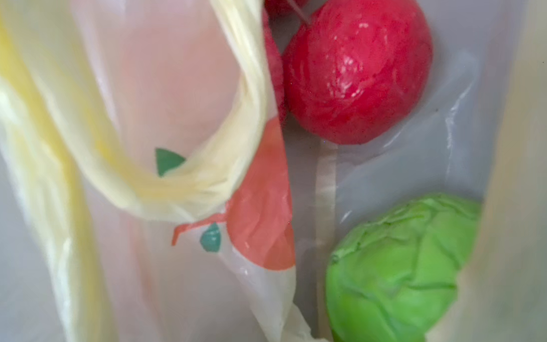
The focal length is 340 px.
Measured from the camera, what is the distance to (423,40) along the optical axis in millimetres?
134

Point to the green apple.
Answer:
[386, 279]

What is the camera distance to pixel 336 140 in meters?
0.142

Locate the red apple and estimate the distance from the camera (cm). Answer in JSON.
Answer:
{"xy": [358, 60], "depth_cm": 12.7}

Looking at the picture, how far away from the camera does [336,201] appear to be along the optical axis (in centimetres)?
15.9

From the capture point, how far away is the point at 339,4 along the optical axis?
0.436 ft

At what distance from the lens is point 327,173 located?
16.1 cm

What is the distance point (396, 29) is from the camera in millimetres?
129

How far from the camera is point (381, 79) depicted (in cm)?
12.8

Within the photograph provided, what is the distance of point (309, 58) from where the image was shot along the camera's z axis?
133mm
